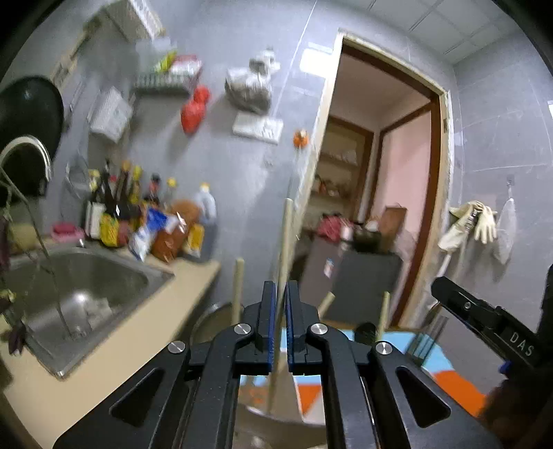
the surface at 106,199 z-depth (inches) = 19.2
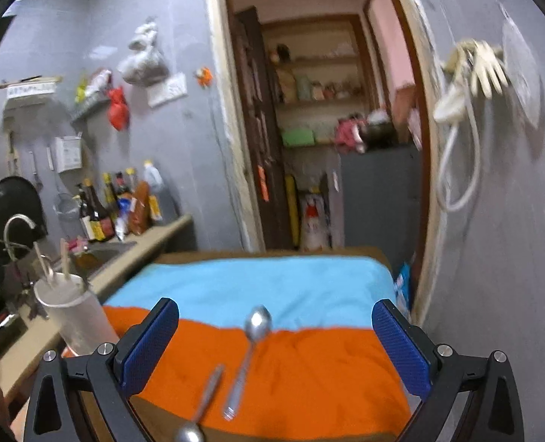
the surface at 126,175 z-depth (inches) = 33.9
